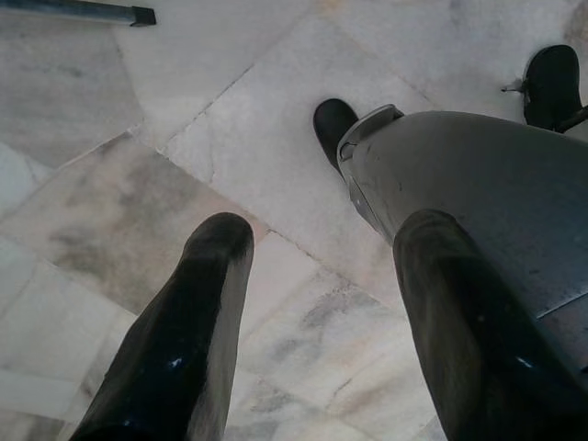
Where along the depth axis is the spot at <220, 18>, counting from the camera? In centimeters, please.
51.6 cm.
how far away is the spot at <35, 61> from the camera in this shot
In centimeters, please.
53.1 cm.
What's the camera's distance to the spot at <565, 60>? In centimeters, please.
52.1 cm.
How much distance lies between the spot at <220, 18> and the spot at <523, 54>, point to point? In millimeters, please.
439 mm.
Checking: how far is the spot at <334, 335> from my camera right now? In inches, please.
26.7 in.
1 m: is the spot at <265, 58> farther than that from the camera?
No.
